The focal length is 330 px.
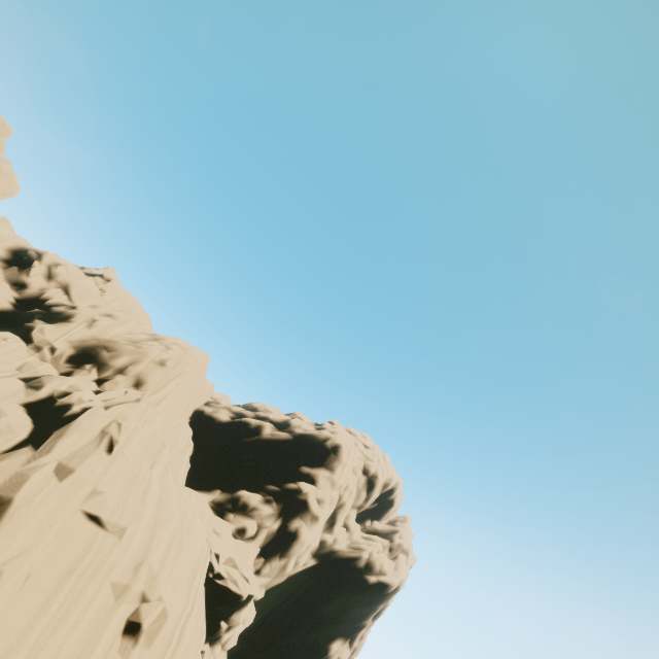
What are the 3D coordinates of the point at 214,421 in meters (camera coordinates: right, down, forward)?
(-11.25, 9.03, 32.28)

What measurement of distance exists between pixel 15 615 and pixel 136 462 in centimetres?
593

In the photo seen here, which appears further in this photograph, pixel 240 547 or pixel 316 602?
pixel 316 602

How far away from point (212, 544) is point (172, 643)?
693 cm

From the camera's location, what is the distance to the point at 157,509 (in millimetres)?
14875

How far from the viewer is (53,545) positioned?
10.8m

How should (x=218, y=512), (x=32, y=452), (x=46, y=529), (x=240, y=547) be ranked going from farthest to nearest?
(x=218, y=512) > (x=240, y=547) > (x=32, y=452) > (x=46, y=529)

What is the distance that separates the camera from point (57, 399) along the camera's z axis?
15.6m

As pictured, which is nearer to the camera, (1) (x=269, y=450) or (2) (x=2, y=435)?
(2) (x=2, y=435)

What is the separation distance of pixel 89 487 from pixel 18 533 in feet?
8.05

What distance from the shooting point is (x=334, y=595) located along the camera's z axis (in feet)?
106

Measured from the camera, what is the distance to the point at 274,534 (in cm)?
2669

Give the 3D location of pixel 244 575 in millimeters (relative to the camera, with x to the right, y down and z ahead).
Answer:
(-5309, 15349, 20594)

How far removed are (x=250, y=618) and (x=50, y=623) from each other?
18582mm

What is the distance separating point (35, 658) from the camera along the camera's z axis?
384 inches

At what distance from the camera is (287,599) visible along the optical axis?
31250 millimetres

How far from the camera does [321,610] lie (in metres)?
32.7

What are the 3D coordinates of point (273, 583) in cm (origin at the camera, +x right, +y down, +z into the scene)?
(-480, 2173, 2820)

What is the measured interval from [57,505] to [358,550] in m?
29.9

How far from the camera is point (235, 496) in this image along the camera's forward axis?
26484mm

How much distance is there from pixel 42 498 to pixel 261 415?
79.8 ft

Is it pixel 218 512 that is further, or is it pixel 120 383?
pixel 218 512

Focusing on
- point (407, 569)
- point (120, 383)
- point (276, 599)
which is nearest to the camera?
point (120, 383)
